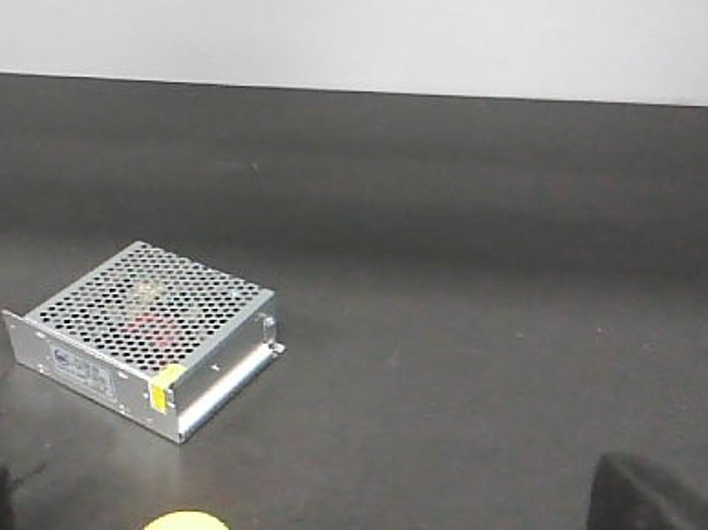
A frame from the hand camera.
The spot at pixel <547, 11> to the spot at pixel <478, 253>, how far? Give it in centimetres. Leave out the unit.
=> 28.6
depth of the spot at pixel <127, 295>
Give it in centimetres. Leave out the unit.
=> 52.4
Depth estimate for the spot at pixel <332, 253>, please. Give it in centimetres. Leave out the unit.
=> 63.5
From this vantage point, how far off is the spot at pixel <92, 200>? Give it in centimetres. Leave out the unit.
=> 69.5
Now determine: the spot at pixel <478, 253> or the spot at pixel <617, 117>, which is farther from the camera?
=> spot at pixel <617, 117>
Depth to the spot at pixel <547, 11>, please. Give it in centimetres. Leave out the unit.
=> 81.1
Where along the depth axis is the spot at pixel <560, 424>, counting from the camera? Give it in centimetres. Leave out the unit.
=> 49.4
